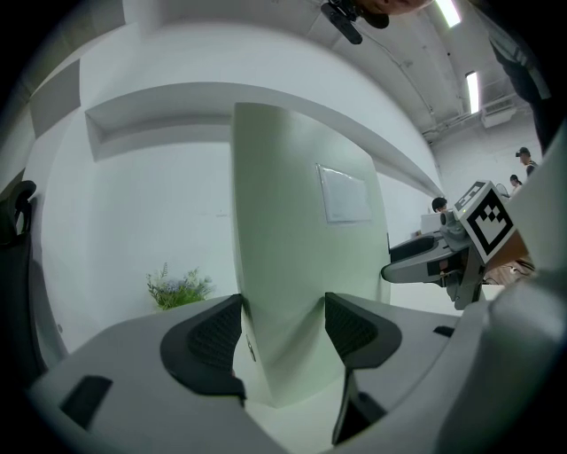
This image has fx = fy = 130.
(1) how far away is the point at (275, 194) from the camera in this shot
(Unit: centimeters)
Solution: It's about 9.3 cm away.
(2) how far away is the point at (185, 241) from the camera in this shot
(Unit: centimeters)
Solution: It's about 35.5 cm away.
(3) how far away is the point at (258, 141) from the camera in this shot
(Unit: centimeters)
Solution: It's about 9.1 cm away.
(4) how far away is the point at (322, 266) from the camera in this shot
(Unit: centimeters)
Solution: It's about 10.2 cm away.
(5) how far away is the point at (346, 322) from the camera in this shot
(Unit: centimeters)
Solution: It's about 6.2 cm away.
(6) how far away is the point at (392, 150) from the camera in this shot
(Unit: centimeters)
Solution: It's about 75.0 cm away.
